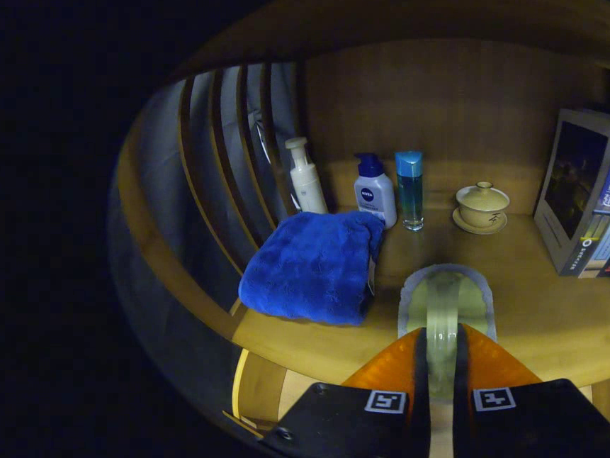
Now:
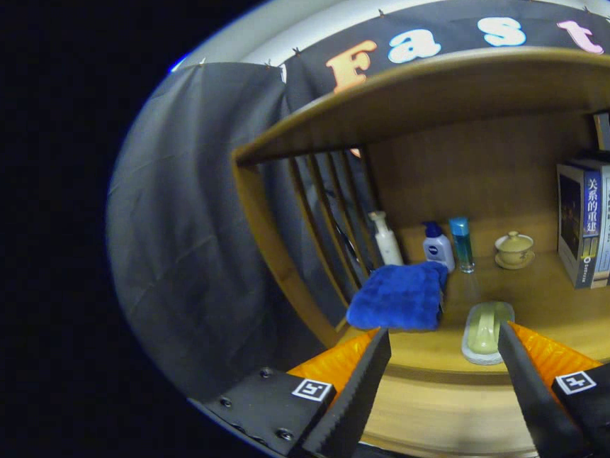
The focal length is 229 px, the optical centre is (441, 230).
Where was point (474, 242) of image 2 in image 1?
[426, 188]
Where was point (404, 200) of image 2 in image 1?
[337, 123]
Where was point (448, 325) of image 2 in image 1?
[380, 318]
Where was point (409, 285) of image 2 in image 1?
[323, 250]
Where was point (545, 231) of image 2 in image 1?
[525, 189]
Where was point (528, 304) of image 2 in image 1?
[493, 289]
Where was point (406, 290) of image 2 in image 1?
[317, 259]
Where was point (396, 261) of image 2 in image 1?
[316, 206]
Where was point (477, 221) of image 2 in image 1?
[436, 161]
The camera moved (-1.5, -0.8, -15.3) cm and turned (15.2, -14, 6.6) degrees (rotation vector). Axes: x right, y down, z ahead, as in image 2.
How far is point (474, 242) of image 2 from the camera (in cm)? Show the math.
Same point in image 1: (426, 188)
Lens distortion: too large to triangulate
Depth ~ 57.9 cm
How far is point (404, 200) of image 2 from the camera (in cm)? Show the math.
Same point in image 1: (337, 123)
Lens distortion: too large to triangulate
Depth ~ 57.8 cm
